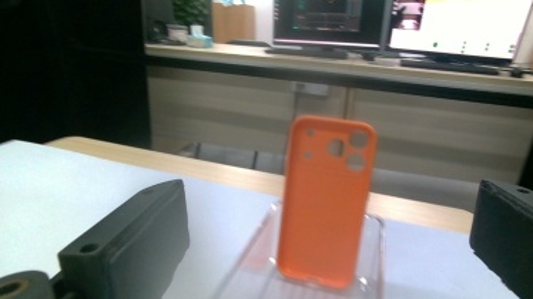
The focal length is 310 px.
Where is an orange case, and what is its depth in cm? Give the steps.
Pixel: (332, 143)
Endpoints: (315, 280), (335, 119)
Size in pixels = √((335 - 315)² + (280 - 119)²) = 162 px
Physical size ≈ 15.3 cm
Depth = focal length × physical size / size in pixels = 310 × 15.3 / 162 = 29.3 cm
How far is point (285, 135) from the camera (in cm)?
157.7
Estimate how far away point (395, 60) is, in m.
1.584
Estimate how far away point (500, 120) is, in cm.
132.2
